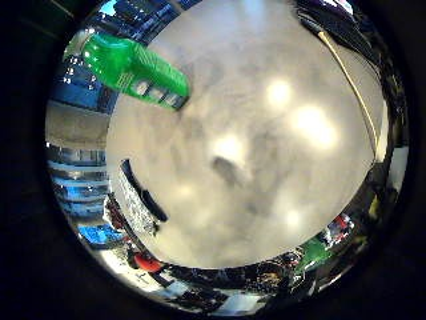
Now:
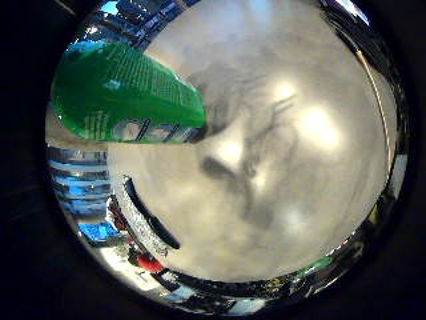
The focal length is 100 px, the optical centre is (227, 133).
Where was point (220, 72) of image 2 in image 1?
[201, 64]
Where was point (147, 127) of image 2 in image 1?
[151, 87]
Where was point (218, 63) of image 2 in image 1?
[201, 57]
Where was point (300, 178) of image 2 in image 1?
[258, 127]
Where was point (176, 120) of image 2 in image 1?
[168, 87]
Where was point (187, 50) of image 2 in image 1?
[179, 50]
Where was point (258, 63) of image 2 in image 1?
[228, 54]
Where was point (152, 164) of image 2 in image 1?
[148, 139]
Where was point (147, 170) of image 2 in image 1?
[143, 146]
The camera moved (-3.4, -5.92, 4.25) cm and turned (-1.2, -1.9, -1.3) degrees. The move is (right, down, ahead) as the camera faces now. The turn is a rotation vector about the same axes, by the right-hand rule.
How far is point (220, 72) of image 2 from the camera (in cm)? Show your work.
Same point in image 1: (201, 64)
Lens distortion: too large to triangulate
Depth by eye ~ 14.0 cm
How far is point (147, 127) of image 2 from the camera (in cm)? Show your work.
Same point in image 1: (151, 87)
Lens distortion: too large to triangulate
Depth by eye ~ 6.3 cm
